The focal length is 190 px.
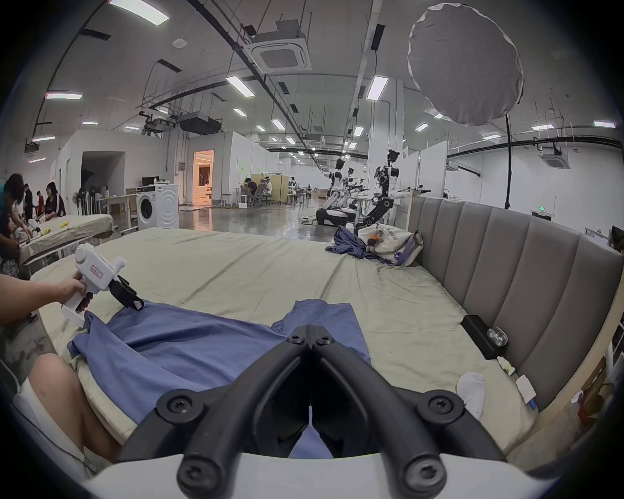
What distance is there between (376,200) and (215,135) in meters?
6.982

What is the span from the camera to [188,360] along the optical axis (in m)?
0.262

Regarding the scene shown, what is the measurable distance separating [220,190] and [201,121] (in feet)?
9.275

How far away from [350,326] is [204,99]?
8.381 meters

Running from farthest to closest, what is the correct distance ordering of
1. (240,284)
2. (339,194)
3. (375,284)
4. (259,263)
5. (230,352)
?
(339,194) > (259,263) > (375,284) > (240,284) > (230,352)

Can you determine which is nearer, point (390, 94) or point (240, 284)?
point (240, 284)

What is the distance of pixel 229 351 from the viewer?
1.045ft

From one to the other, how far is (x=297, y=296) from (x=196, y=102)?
8.358 metres

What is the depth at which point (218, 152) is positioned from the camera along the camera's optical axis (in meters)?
6.251

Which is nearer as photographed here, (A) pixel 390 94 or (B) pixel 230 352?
(B) pixel 230 352

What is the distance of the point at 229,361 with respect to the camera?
0.290 m

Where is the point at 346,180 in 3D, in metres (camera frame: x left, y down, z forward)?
(-0.814, -1.644, 4.280)

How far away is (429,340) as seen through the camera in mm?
376

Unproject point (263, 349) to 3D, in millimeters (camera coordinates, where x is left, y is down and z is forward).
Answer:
(97, 199, 338)

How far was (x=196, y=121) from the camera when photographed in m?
4.929

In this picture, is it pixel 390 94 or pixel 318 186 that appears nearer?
pixel 390 94

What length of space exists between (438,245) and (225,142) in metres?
7.831

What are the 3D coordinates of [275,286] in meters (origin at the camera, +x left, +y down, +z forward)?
(0.116, 0.119, 0.588)

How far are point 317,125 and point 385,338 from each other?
8899 millimetres

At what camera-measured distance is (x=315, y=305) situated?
490mm

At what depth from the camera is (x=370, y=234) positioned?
3.291 ft

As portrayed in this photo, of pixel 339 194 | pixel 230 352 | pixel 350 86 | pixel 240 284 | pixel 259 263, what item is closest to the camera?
pixel 230 352

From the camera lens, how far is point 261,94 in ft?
16.835
